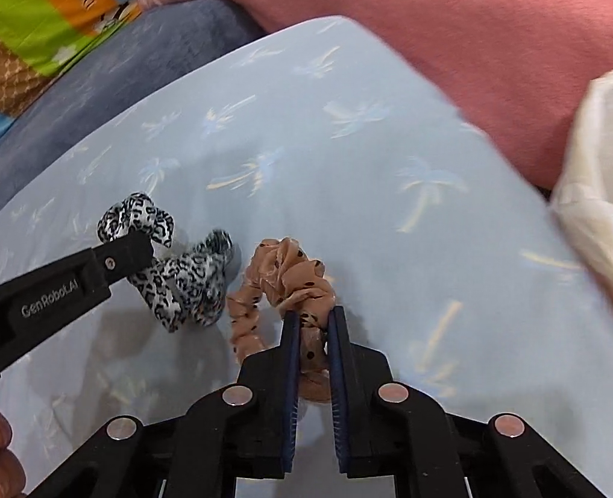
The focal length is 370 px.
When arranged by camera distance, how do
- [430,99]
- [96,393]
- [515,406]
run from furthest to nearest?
[430,99], [96,393], [515,406]

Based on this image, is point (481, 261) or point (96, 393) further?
point (96, 393)

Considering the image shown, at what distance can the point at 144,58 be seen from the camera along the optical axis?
558mm

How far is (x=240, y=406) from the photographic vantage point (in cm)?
7.3

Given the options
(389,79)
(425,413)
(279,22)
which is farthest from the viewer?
(279,22)

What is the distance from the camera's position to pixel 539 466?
0.05 m

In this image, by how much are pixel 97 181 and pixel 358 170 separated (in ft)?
0.84

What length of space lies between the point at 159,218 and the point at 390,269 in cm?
11.9

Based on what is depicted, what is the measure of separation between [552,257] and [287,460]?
14.9 centimetres

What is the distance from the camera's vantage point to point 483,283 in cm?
15.7

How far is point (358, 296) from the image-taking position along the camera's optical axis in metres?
0.17

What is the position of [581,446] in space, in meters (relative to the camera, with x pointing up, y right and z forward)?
(-0.080, 0.108, 0.102)

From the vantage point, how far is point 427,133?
0.22 m

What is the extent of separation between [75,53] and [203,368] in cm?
94.6

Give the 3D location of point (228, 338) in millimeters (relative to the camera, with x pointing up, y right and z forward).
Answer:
(-46, -40, 186)

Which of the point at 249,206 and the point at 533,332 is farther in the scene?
the point at 249,206

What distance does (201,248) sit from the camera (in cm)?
19.0

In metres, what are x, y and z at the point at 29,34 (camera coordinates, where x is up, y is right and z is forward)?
(0.493, -0.659, 0.587)

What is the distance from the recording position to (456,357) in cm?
14.4

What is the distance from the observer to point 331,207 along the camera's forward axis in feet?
0.69

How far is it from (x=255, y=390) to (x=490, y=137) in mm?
385

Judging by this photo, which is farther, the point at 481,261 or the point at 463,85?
the point at 463,85

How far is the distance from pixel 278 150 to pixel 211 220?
6.7 centimetres
